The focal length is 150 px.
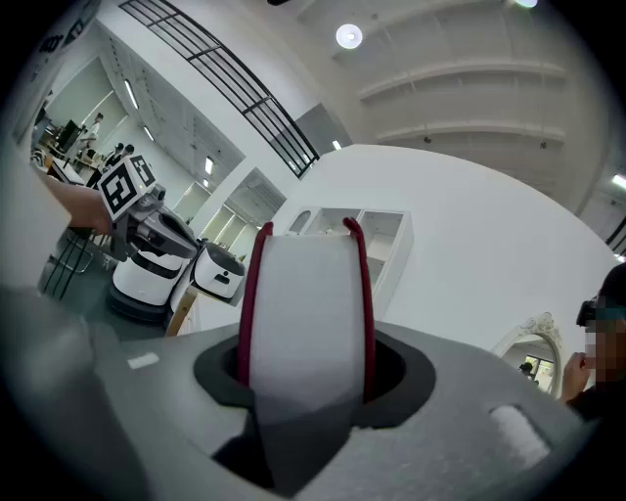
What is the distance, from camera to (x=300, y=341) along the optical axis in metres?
0.068

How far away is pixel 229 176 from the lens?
176.1 centimetres

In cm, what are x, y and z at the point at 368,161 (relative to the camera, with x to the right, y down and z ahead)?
(66.9, -104.9, 159.9)

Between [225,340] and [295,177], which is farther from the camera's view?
[295,177]

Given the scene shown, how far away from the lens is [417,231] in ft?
2.825

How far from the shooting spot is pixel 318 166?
2367 mm

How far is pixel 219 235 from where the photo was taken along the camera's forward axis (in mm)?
5277

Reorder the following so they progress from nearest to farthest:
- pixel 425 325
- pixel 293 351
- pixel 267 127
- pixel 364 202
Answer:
pixel 293 351, pixel 425 325, pixel 364 202, pixel 267 127

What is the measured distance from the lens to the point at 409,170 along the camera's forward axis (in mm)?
1151

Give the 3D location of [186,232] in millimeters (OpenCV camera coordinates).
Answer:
(-234, -28, 221)

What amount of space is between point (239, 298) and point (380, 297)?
4.958ft

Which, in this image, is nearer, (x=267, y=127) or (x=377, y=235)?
(x=377, y=235)

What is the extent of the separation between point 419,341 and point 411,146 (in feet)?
13.686

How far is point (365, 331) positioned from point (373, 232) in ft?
3.431

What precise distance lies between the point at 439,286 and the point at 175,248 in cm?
102.3

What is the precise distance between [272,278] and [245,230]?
6245 millimetres

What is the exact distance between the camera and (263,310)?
0.073m

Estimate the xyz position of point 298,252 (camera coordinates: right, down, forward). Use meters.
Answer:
(-0.009, 0.003, 0.087)

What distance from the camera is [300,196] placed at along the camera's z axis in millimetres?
2108

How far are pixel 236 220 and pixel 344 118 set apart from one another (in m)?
5.091

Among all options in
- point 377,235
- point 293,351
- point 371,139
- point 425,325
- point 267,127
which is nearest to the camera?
point 293,351

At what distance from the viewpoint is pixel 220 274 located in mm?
1370

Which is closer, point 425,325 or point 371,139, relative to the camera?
point 425,325
